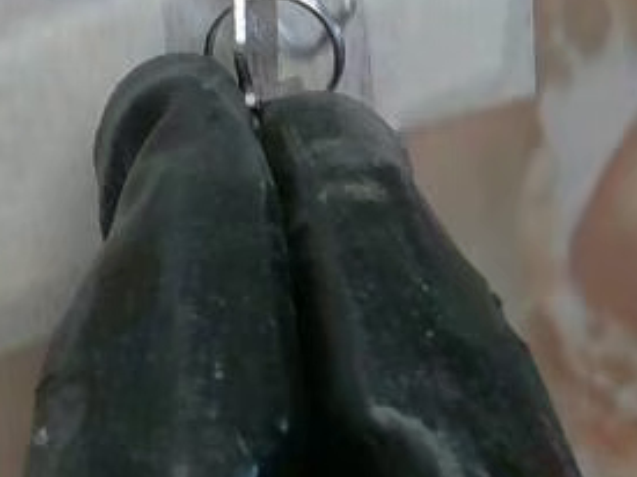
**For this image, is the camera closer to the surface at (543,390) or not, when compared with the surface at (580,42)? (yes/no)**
Yes

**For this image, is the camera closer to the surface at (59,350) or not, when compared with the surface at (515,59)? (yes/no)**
Yes

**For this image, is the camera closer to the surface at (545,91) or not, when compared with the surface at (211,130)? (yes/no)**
No

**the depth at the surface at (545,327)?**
Its depth is about 20.4 centimetres.

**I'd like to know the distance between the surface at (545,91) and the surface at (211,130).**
It's about 10.0 centimetres.

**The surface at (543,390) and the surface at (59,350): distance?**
Best guess: 3.2 centimetres.

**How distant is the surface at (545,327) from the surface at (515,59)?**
About 6.4 centimetres.

